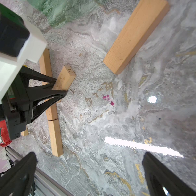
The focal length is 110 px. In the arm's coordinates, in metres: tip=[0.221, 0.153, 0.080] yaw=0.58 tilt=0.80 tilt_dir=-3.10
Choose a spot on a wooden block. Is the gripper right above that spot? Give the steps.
Wooden block: at (55, 137)
Going straight down, the gripper lands at: (123, 132)
Offset right in the picture ≈ -0.148 m
Offset up in the picture ≈ -0.048 m
Picture right, in the arm's axes = (cos(yaw), sin(yaw)) = (cos(0.58), sin(0.58)) = (0.836, 0.548)
Picture up, in the arm's axes = (-sin(yaw), cos(yaw)) = (-0.548, 0.836)
Move = offset right · picture right + offset up · picture up = -0.148 · (0.836, 0.548) + (-0.048) · (-0.548, 0.836) = (-0.097, -0.121) m
Goal = tip + move = (0.221, 0.153) + (-0.097, -0.121) = (0.124, 0.032) m
Length of the move = √((-0.097)² + (-0.121)²) = 0.155 m
Lined up (within 0.02 m)? 0.155 ≥ 0.02, so no
